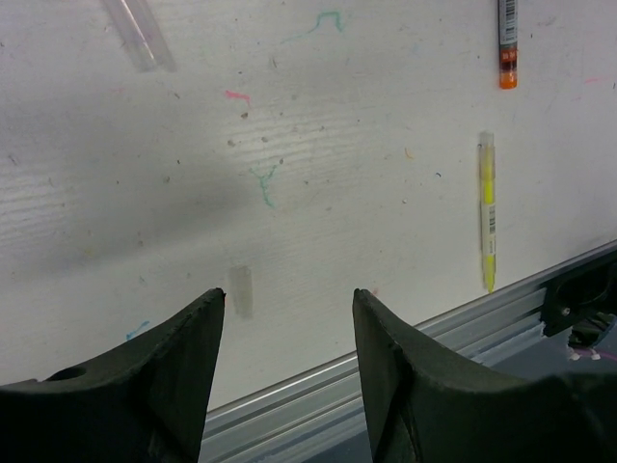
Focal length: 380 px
> What is the depth value of the spot at (266,227)?
roughly 22.0 cm
> For the log: distance between the spot at (251,424) and the spot at (264,142)?
roughly 20.2 cm
> the spot at (421,158) vs the spot at (108,206), which is further away
the spot at (421,158)
> How much extra distance from the camera does the spot at (504,334) have compared with the spot at (251,424)?
roughly 9.8 cm
